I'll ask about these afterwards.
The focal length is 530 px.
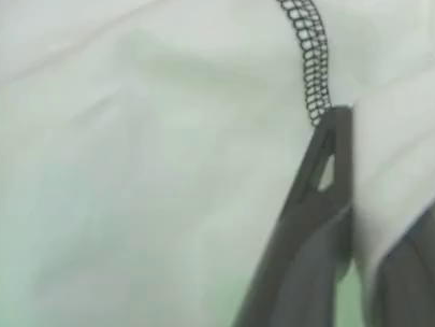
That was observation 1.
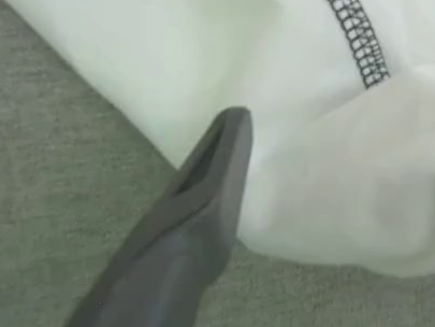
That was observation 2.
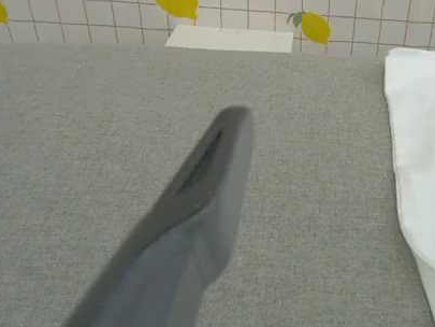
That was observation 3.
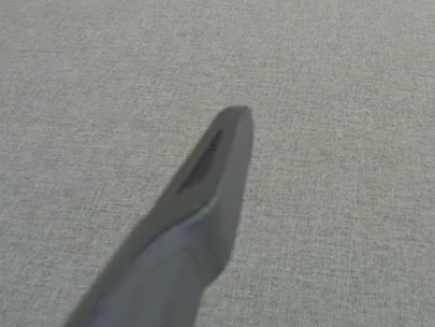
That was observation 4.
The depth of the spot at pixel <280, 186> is twenty-five centimetres.
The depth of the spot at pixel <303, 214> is twenty-four centimetres.
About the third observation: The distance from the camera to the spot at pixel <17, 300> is twenty-eight centimetres.
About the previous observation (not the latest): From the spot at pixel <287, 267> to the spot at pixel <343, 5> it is seventy-four centimetres.
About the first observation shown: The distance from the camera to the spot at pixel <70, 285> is twelve centimetres.
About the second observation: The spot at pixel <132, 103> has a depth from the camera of twelve centimetres.
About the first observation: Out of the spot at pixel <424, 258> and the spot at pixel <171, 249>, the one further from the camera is the spot at pixel <171, 249>.
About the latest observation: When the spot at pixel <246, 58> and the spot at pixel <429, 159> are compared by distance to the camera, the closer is the spot at pixel <429, 159>.
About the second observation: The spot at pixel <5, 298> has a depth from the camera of twelve centimetres.
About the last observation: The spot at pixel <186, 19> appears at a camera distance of thirty-six centimetres.
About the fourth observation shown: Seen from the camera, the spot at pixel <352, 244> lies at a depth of twenty-two centimetres.
